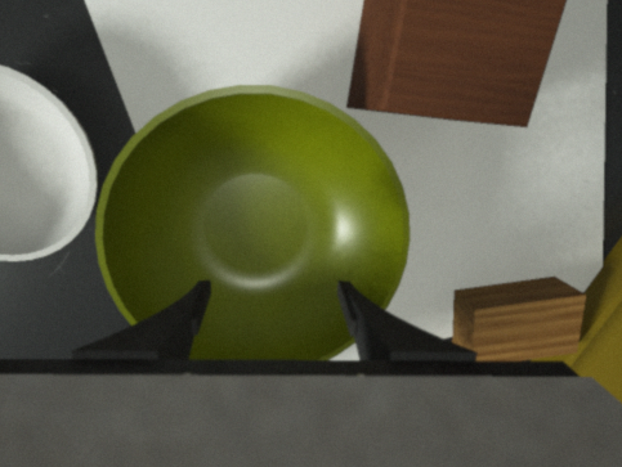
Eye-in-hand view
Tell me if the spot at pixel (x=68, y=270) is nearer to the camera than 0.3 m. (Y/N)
Y
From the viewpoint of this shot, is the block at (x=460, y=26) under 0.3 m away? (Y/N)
Y
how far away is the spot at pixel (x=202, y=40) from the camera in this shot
~0.166 m
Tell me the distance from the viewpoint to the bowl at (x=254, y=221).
~0.194 m
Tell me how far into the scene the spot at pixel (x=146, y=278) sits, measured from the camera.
~0.175 m
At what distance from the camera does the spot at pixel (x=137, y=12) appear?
~0.158 m
